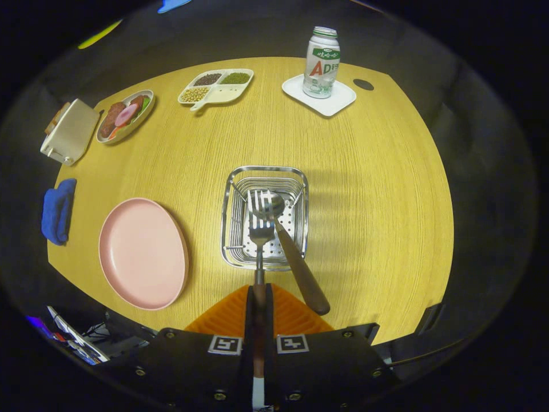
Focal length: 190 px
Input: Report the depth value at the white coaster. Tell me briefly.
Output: Looks like 30.6cm.
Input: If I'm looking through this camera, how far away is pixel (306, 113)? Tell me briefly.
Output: I'd estimate 30.9cm.
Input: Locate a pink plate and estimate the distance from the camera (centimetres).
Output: (143, 252), 25.1cm
